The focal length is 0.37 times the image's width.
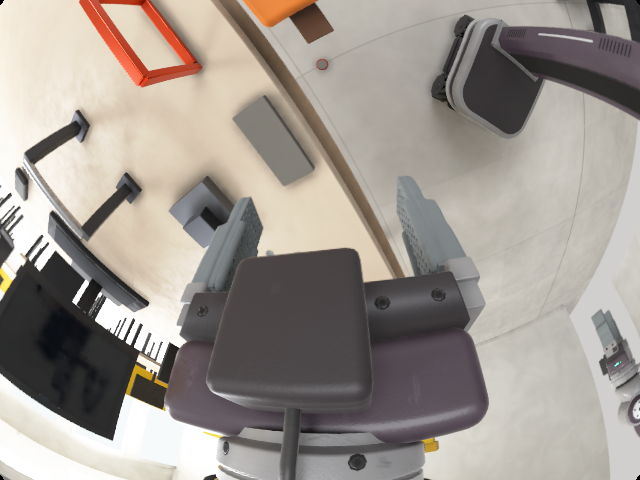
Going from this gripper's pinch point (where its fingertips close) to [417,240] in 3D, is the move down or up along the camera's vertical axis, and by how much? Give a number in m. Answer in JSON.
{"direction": "down", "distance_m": 0.025}

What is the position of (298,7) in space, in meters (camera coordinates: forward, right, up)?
(0.188, -0.026, 0.277)

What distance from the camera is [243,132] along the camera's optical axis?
32.0cm

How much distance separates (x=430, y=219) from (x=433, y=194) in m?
1.267

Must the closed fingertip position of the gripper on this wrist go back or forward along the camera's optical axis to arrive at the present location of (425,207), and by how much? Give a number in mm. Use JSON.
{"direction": "back", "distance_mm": 45}

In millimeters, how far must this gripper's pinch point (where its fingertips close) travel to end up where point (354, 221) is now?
291

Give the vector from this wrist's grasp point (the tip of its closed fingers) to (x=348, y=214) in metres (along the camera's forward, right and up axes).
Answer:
(0.275, 0.048, 0.022)

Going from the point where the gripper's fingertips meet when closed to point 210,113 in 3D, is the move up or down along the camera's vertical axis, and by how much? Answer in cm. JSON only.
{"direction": "up", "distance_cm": 17.2}

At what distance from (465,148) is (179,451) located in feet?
24.230

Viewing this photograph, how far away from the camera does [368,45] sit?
74.1 cm

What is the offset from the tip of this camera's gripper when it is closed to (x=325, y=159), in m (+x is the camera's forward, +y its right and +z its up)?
(0.209, 0.005, 0.103)

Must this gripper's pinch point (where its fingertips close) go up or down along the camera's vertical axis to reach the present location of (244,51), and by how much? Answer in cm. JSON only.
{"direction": "up", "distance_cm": 23.7}

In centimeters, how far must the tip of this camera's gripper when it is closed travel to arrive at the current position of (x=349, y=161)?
103.6

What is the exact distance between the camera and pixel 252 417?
0.153 feet

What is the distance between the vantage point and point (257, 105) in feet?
0.958

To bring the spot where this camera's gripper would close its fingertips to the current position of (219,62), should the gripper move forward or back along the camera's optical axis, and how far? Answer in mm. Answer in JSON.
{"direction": "forward", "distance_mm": 99}

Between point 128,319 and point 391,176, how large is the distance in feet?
13.338

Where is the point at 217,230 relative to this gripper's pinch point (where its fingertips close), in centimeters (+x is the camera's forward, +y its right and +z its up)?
(-2.7, -6.2, -1.9)

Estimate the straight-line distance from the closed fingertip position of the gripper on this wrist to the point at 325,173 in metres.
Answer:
0.237

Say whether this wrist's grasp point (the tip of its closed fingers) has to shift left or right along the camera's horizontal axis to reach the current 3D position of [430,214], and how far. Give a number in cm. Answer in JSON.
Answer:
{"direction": "right", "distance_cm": 5.0}
